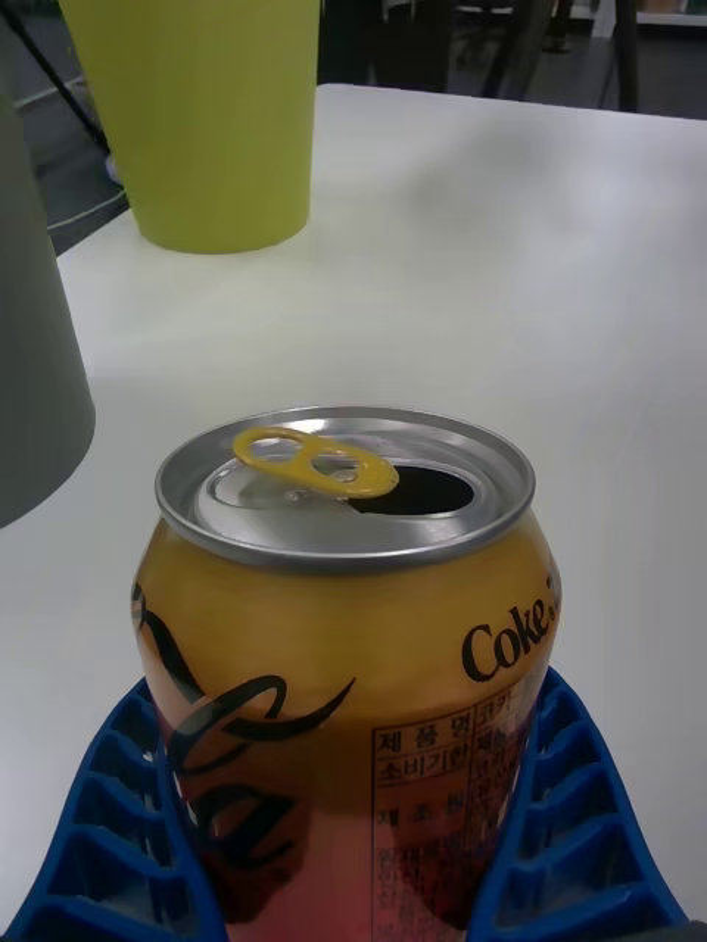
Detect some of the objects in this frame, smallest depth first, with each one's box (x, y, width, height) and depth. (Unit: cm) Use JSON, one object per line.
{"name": "gray cup", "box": [0, 90, 96, 437], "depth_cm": 28.1}
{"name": "yellow-green cup", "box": [60, 0, 260, 253], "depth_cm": 40.7}

